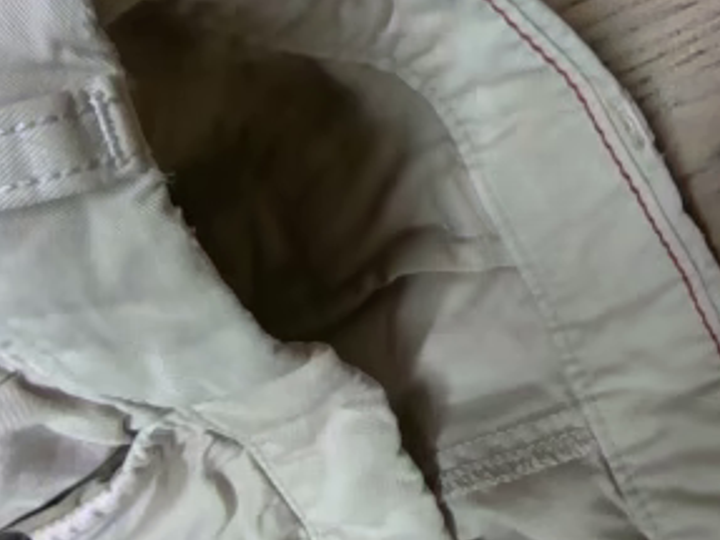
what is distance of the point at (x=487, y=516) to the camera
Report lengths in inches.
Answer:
Around 7.4 inches.
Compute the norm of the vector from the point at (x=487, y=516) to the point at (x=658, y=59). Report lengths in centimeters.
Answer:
The distance is about 10.8 centimeters.
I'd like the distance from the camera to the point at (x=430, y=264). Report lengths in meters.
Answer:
Somewhere near 0.183 meters.
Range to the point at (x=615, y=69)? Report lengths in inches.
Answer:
I'd estimate 6.6 inches.
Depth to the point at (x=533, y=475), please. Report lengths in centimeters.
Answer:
Estimated at 18.4 centimeters.
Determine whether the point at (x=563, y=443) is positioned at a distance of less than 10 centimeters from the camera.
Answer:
No
